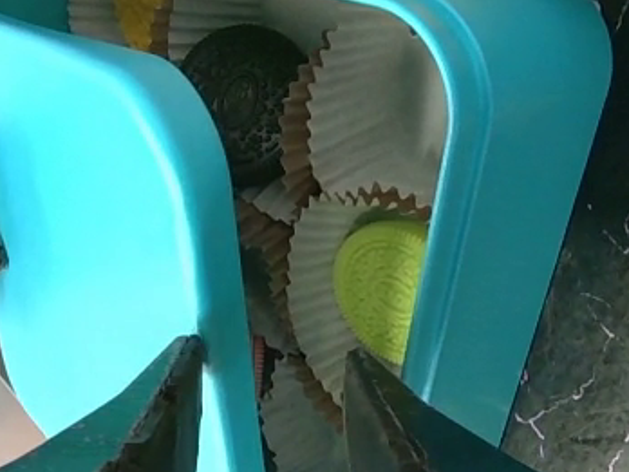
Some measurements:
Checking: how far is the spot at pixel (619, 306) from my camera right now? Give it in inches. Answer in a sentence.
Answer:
From the lens, the spot at pixel (619, 306) is about 6.8 in away.
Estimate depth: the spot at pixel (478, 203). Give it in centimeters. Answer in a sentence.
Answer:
The spot at pixel (478, 203) sits 12.8 cm from the camera.
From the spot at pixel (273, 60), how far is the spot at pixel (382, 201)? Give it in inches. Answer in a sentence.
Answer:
As the crow flies, the spot at pixel (273, 60) to the spot at pixel (382, 201) is 2.3 in.
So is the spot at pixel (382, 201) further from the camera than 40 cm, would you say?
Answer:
no
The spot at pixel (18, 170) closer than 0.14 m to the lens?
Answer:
no
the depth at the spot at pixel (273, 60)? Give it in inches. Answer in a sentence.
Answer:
The spot at pixel (273, 60) has a depth from the camera of 8.1 in.
